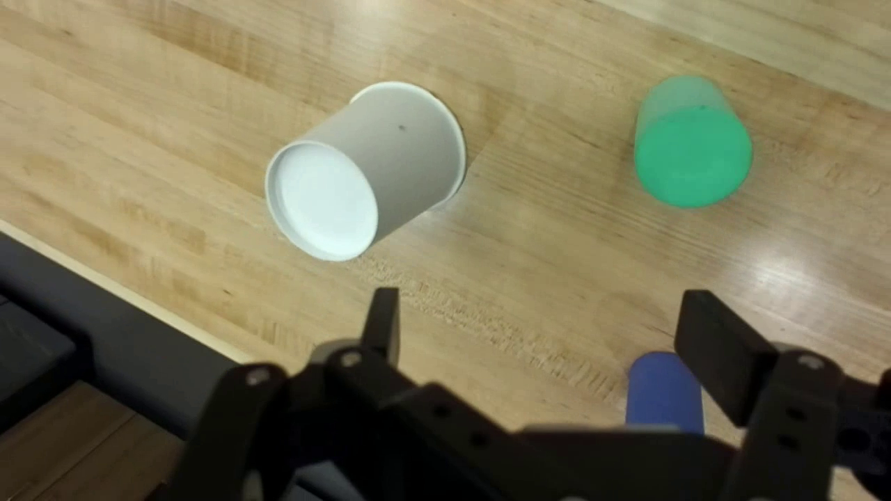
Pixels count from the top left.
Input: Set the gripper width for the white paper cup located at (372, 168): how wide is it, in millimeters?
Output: Maybe 60 mm.
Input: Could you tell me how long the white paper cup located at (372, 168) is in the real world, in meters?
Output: I make the white paper cup located at (372, 168) about 0.109 m.
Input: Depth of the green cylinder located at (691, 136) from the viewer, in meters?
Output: The green cylinder located at (691, 136) sits about 0.173 m away.
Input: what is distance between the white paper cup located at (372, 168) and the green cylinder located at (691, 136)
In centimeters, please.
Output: Around 12.3 cm.
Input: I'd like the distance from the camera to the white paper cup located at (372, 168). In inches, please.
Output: Around 8.6 in.
